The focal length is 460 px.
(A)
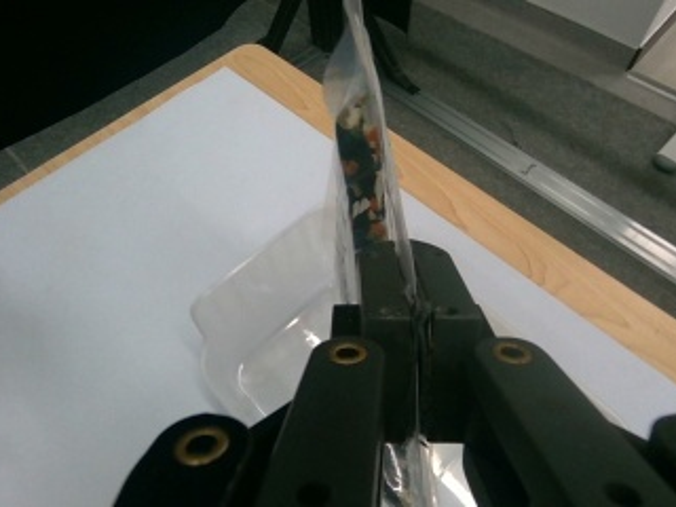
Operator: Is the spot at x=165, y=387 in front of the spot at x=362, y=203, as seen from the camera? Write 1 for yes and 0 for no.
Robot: 0
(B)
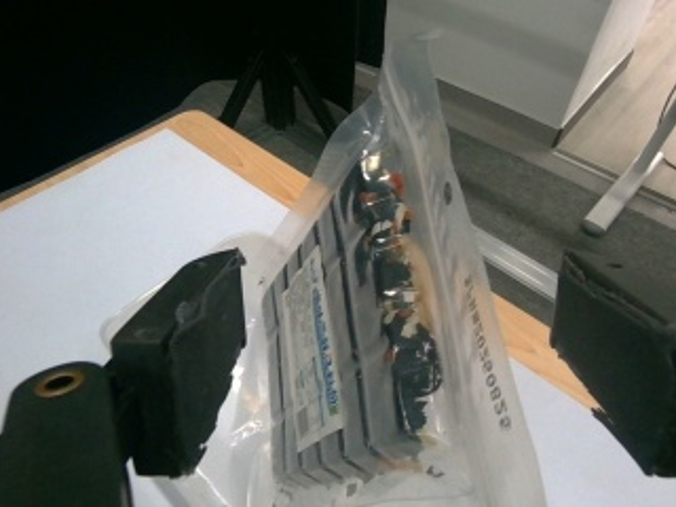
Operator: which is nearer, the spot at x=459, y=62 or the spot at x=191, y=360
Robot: The spot at x=191, y=360.
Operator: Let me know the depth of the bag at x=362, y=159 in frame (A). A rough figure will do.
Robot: ~0.13 metres.
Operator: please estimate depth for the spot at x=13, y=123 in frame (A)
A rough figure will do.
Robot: ~1.08 metres.
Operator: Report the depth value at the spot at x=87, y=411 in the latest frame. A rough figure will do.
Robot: ~0.06 metres.
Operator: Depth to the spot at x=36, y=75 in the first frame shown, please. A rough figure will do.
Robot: ~1.04 metres.
